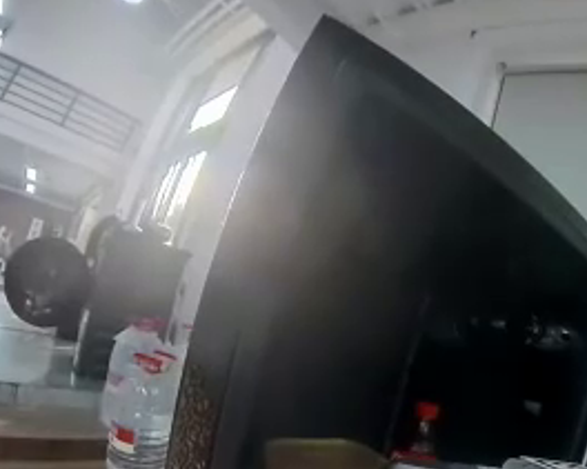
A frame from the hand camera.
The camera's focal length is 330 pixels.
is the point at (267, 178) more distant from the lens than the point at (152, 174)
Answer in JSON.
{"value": false}
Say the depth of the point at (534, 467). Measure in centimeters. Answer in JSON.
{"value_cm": 16}
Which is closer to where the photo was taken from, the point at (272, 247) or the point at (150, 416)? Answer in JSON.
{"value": "point at (272, 247)"}
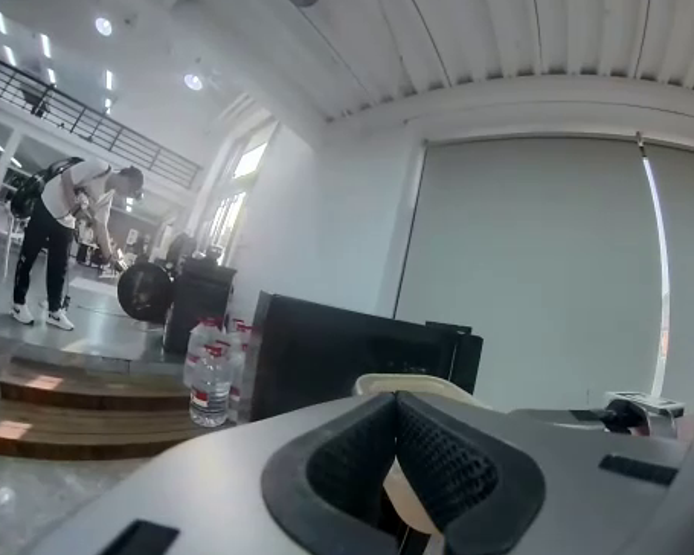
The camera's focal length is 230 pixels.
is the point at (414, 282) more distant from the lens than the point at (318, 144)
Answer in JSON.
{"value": false}
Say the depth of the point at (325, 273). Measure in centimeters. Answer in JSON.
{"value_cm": 228}
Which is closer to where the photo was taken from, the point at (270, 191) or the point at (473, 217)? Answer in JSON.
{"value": "point at (473, 217)"}
